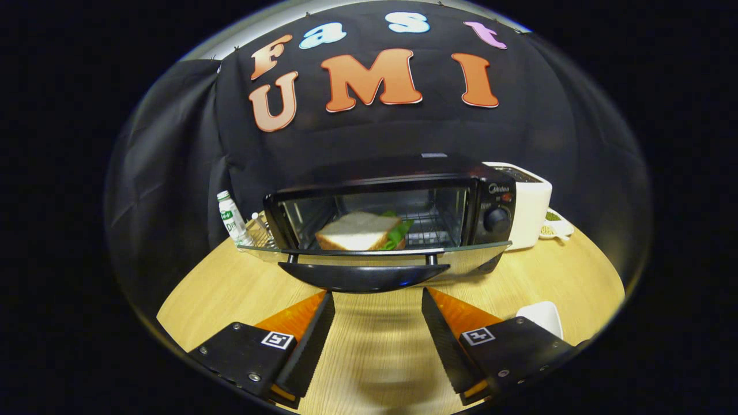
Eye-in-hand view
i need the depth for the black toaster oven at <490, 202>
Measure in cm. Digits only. 18.1
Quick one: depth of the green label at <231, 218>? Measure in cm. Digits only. 37.2
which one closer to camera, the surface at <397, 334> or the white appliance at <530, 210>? surface at <397, 334>
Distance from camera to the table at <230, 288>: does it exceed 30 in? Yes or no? No.
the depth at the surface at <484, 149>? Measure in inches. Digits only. 21.4
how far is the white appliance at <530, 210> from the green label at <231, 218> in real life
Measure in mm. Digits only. 638
